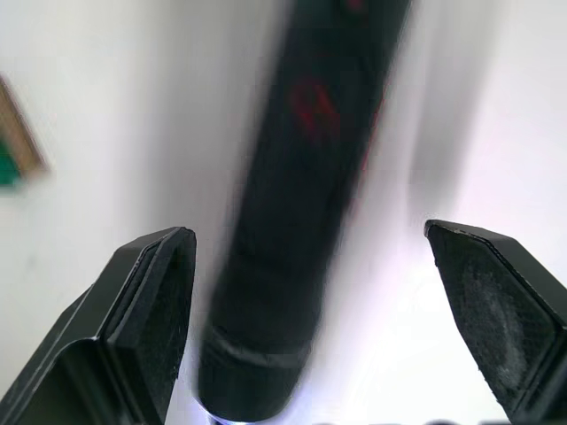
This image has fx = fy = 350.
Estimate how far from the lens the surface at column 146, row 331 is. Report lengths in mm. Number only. 62
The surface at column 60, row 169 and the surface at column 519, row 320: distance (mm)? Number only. 153
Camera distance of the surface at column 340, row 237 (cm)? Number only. 11.8
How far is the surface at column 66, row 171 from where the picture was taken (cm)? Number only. 13.4
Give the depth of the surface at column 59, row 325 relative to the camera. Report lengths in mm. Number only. 60
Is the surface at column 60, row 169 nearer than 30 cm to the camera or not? yes
